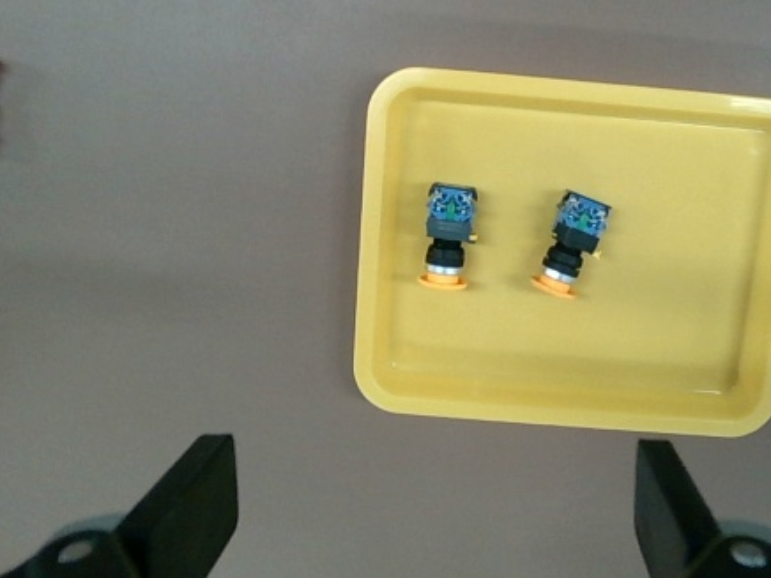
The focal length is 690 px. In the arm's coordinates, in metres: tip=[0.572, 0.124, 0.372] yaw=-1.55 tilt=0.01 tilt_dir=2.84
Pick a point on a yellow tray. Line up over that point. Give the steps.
Yellow tray: at (695, 294)
Spot straight below the gripper: (471, 229)
Offset right in the image: about 0.178 m
Offset up in the image: about -0.061 m
Image right, in the arm's axes = (cos(yaw), sin(yaw)) = (cos(-1.55), sin(-1.55)) = (0.021, -1.000)
Image up, in the arm's axes = (-sin(yaw), cos(yaw)) = (1.000, 0.021)
Move = offset right * image right + offset up * image up = 0.178 * (0.021, -1.000) + (-0.061) * (1.000, 0.021) = (-0.057, -0.179) m
Goal = tip + move = (0.572, 0.124) + (-0.057, -0.179) = (0.515, -0.055) m
Length of the move = sqrt((-0.057)^2 + (-0.179)^2) = 0.188 m
Lined up before the move (within 0.02 m)? 0.188 >= 0.02, so no
